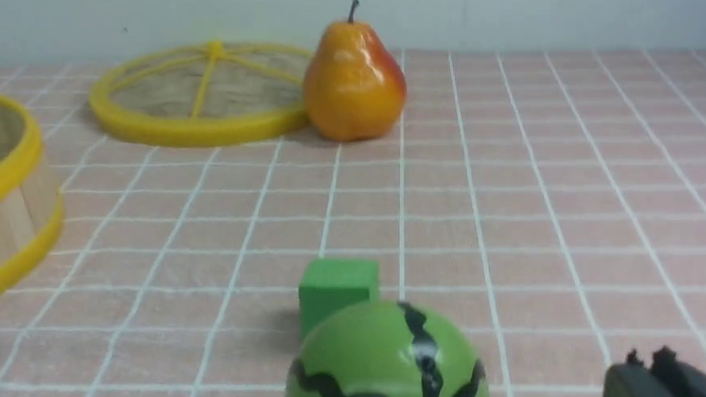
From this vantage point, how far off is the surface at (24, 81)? 0.745 m
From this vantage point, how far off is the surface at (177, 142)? 0.597 m
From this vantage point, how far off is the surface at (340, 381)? 0.250 m
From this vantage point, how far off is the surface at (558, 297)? 0.398 m
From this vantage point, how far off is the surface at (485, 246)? 0.448 m
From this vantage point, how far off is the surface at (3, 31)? 0.765 m
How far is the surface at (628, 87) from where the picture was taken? 0.679 m
